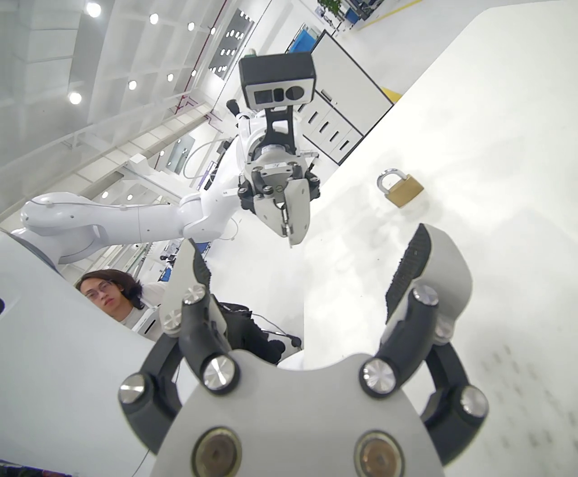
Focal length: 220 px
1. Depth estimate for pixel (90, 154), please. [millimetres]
I'd estimate 3859 mm.
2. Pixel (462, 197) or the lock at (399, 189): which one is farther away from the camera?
It would be the lock at (399, 189).
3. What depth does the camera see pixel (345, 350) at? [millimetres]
Approximately 270 mm.
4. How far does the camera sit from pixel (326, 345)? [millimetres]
That's 302 mm.
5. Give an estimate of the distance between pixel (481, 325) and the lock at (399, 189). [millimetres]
Best guess: 191 mm.
